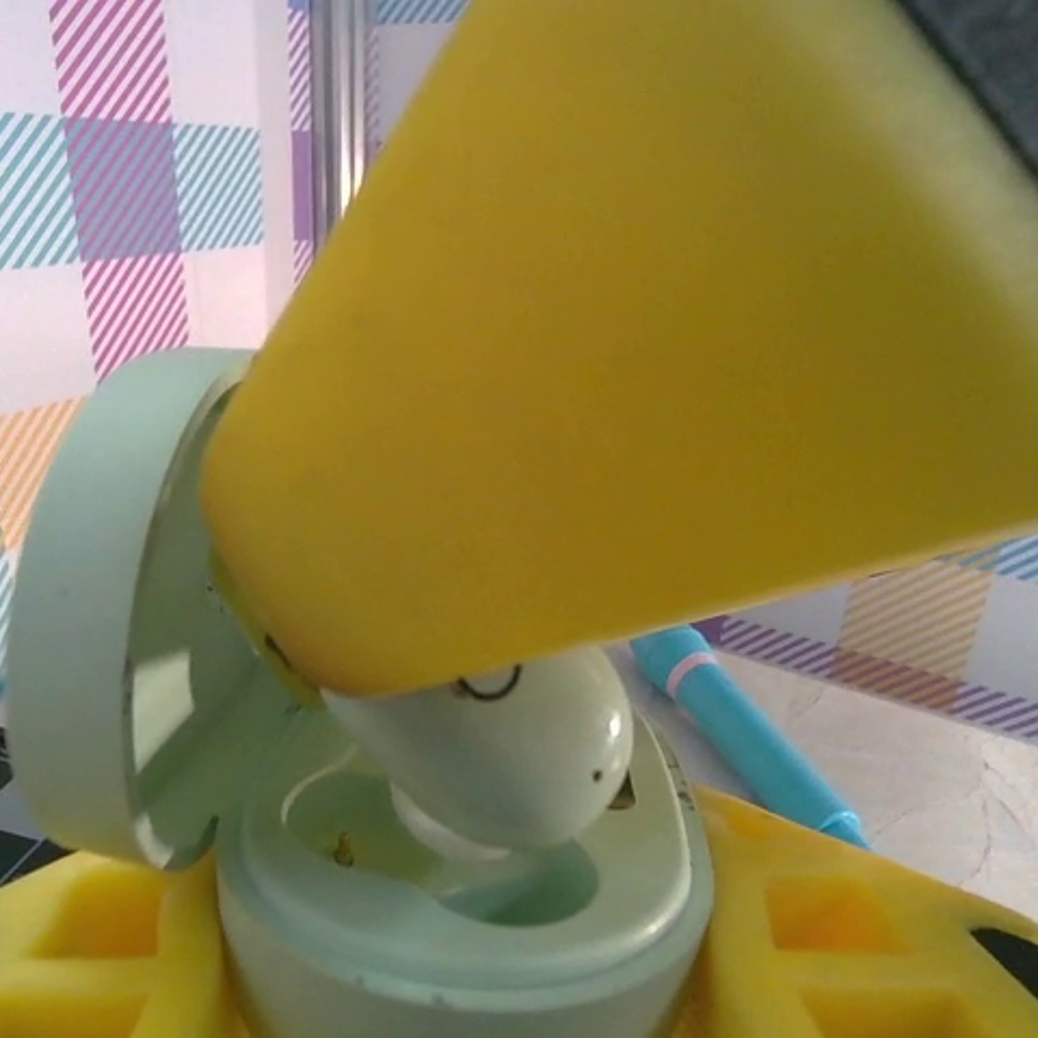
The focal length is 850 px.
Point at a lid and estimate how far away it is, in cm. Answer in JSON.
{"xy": [143, 701], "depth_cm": 5.1}
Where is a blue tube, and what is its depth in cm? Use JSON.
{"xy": [677, 660], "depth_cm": 54.9}
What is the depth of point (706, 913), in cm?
6.0
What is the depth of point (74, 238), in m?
0.553
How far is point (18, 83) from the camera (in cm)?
49.9
